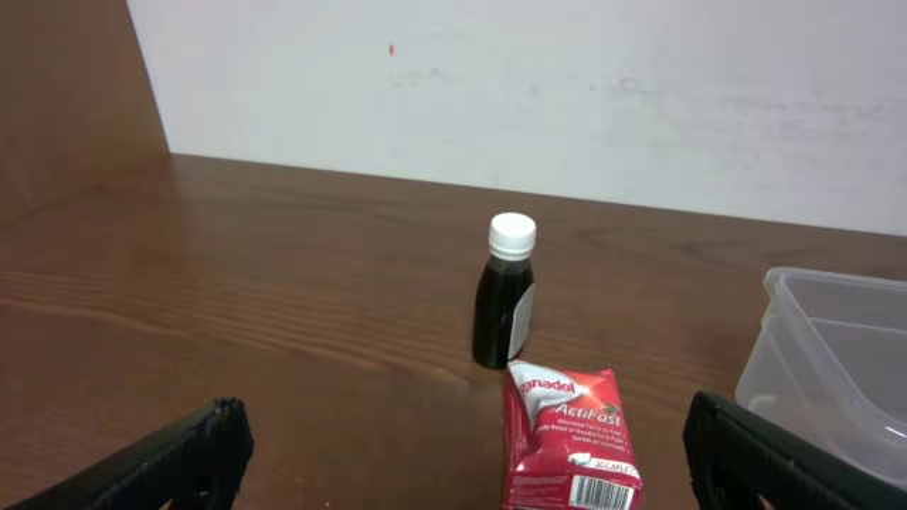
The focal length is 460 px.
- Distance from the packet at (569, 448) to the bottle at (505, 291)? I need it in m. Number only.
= 0.107
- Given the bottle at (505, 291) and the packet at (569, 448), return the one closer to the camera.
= packet
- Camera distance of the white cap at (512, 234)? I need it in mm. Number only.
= 292
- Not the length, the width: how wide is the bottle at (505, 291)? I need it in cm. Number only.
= 3.8
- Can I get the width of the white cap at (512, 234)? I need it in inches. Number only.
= 1.1
